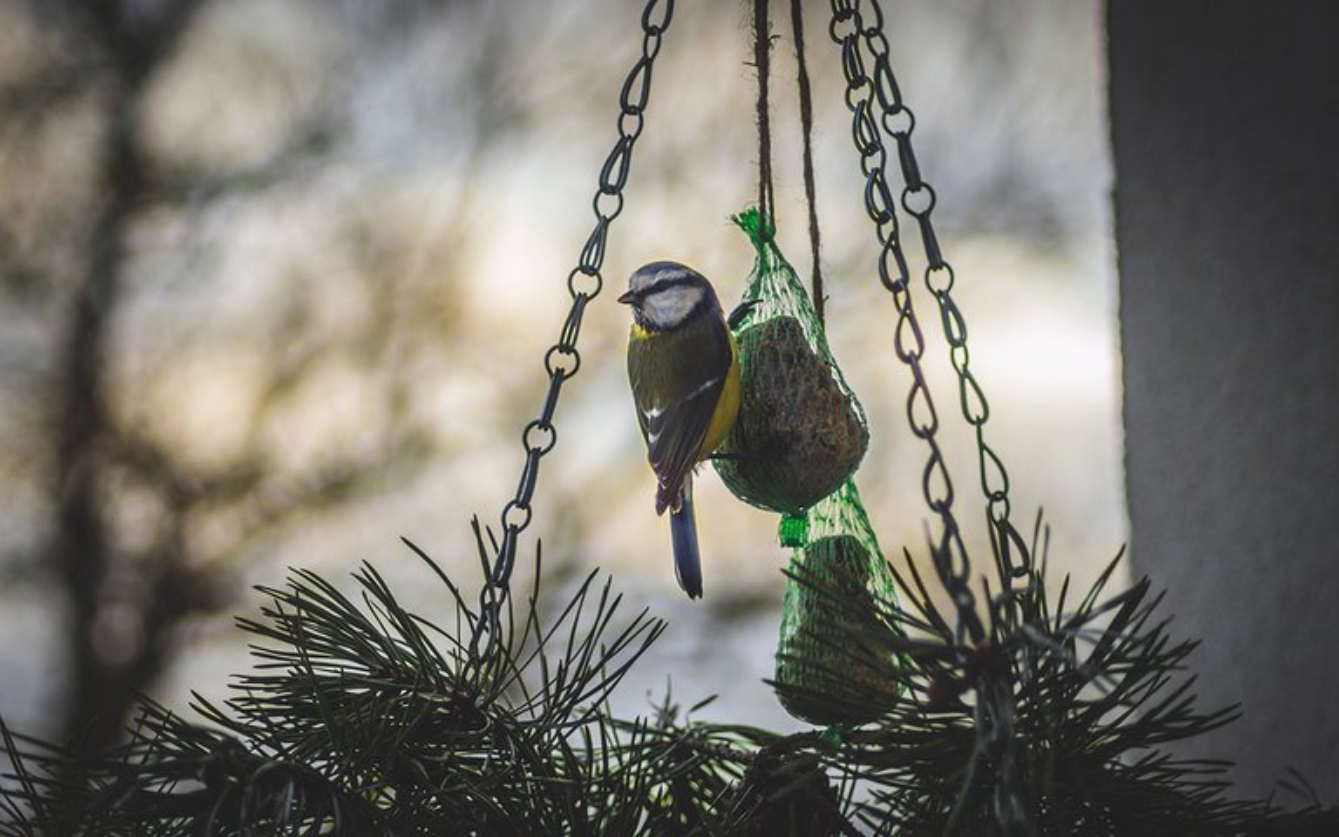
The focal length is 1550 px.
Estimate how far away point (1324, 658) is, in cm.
51.5
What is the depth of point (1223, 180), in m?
0.572
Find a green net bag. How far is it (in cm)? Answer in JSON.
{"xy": [788, 394], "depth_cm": 53.8}
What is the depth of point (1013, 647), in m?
0.345
